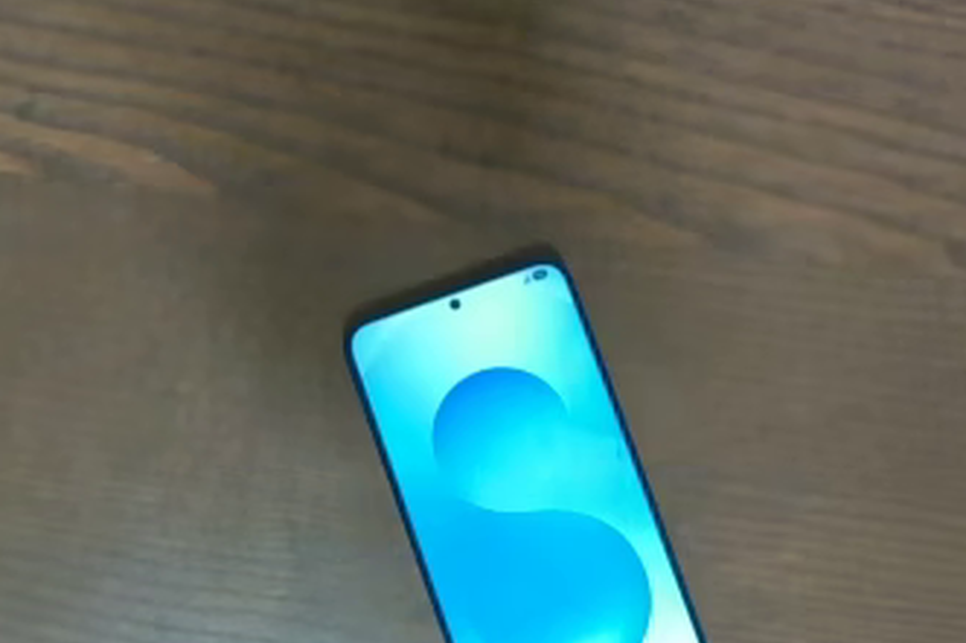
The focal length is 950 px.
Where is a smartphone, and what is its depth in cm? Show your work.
Location: (563, 606)
Opposite edges: (419, 566), (647, 485)
Apparent span = √((647 - 419)² + (566 - 485)²) = 242 px
Real span ≈ 7.4 cm
Depth = focal length · real span / apparent span = 950 · 7.4 / 242 = 29.0 cm
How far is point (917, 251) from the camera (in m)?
0.31
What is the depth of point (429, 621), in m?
0.30
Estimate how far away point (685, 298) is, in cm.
30.6
